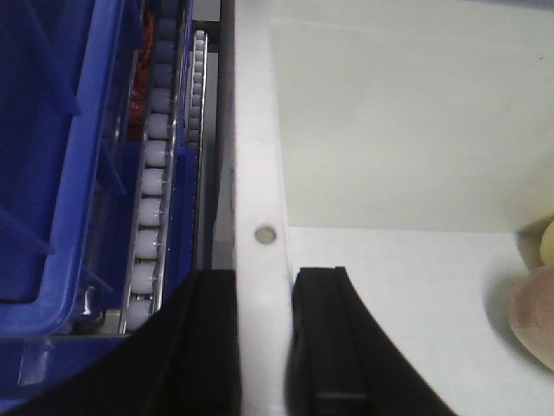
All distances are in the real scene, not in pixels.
Quick check: how far is the spot at pixel (526, 329) from the spot at pixel (341, 217)?
15.9 centimetres
Find the difference in distance from the camera, the spot at pixel (383, 238) versus the spot at pixel (443, 382).
6.3 centimetres
The spot at pixel (521, 131) nearer to the lens than the spot at pixel (398, 337)? Write 1 for yes and 0 for no.
1
camera to the spot at pixel (341, 217) distance pls
36.9 centimetres
Estimate depth: the spot at pixel (526, 329).
31.9 centimetres
What's the camera's distance to the spot at pixel (65, 44)?
28.0 centimetres
What distance separates the spot at pixel (65, 44) from the spot at pixel (521, 131)?
30.5 centimetres
